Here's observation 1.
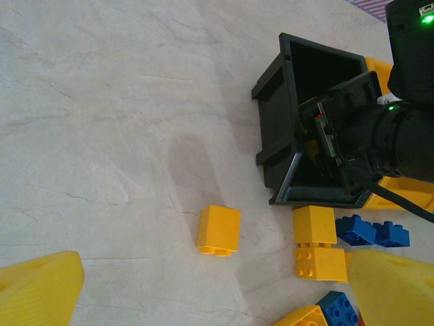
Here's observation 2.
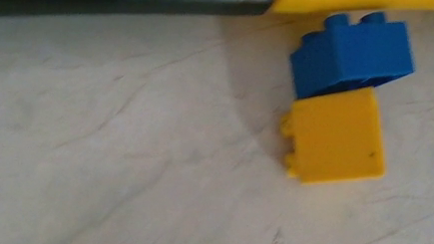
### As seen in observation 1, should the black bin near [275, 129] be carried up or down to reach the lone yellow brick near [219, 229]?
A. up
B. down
B

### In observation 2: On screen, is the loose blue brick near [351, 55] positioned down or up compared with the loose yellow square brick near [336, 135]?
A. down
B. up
B

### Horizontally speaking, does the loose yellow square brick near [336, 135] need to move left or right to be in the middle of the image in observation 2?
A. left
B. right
A

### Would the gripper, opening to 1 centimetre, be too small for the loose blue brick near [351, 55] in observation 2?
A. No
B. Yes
B

